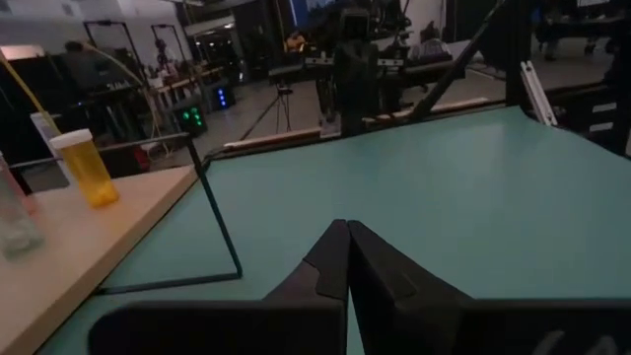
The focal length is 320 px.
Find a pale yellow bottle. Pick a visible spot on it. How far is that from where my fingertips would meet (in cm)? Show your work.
Where the fingertips would meet: pixel (347, 236), depth ≈ 11.0 cm
Pale yellow bottle: pixel (73, 143), depth ≈ 24.6 cm
Forward = object depth − fingertip depth = 24.6 − 11.0 = 13.6 cm
Right of the fingertips ≈ -20.1 cm
Down from the fingertips ≈ -4.8 cm
Total distance = √(forward² + right² + down²) = √(13.6² + (-20.1)² + (-4.8)²) = 24.7 cm
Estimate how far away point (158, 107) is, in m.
4.673
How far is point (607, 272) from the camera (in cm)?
27.4
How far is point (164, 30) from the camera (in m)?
4.578
